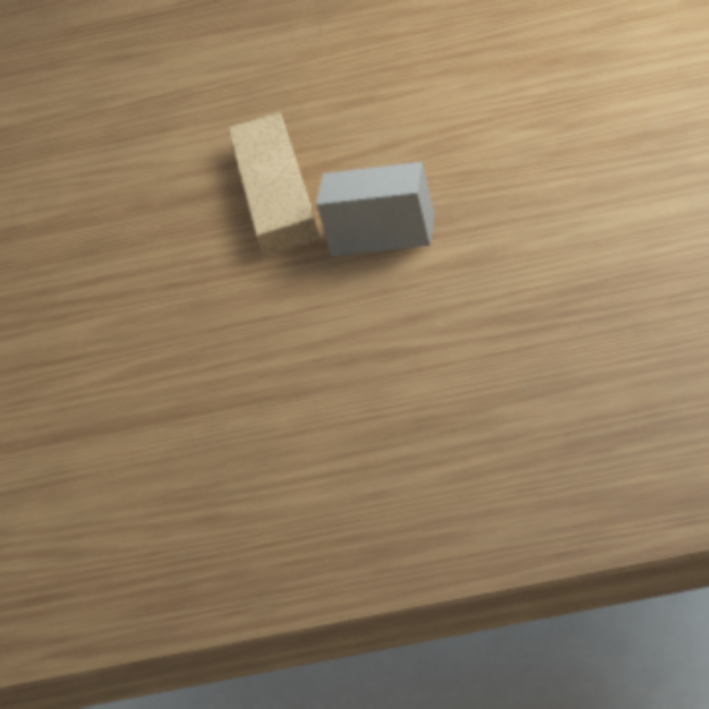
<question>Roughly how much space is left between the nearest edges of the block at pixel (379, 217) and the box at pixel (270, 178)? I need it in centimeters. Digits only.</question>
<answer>1.1</answer>
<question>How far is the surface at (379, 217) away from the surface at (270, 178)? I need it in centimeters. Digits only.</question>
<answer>12.4</answer>
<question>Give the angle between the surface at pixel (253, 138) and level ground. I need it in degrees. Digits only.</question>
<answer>0</answer>
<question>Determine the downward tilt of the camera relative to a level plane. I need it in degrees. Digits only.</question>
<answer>39</answer>
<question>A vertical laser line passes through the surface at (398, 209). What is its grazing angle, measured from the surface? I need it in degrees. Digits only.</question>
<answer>0</answer>
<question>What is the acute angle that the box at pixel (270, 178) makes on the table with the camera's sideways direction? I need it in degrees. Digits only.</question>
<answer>79</answer>
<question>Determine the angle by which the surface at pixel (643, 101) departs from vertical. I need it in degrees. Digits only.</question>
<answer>90</answer>
